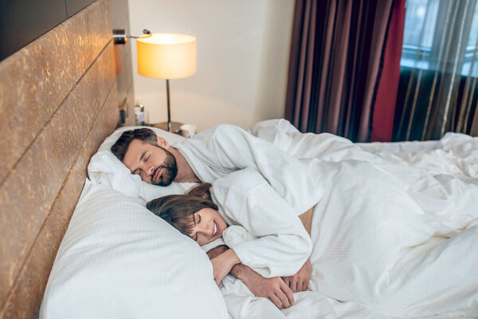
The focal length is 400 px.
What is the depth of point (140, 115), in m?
2.340
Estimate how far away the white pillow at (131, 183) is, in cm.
136.4
